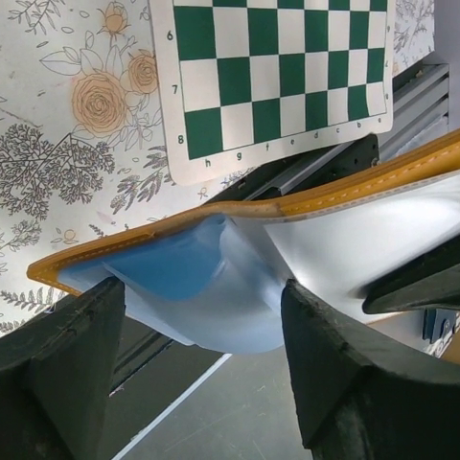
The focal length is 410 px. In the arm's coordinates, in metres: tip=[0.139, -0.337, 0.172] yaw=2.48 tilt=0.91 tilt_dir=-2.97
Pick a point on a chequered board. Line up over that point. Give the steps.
Chequered board: at (276, 69)
Going straight down, the gripper lands at: (200, 286)
Error right in the image ≈ 0.217 m
Error up in the image ≈ 0.107 m
Image right, in the arm's axes = (cos(yaw), sin(yaw)) = (cos(2.48), sin(2.48)) = (-0.789, 0.614)
Image up, in the arm's axes = (-sin(yaw), cos(yaw)) = (-0.614, -0.789)
Move = error right × image right + error up × image up = 0.217 × (-0.789, 0.614) + 0.107 × (-0.614, -0.789) = (-0.237, 0.049) m
New position = tip + move = (0.139, -0.337) + (-0.237, 0.049) = (-0.098, -0.288) m
Length of the move = √((-0.237)² + 0.049²) = 0.242 m
Lined up before the move (within 0.02 m)? 0.242 ≥ 0.02, so no
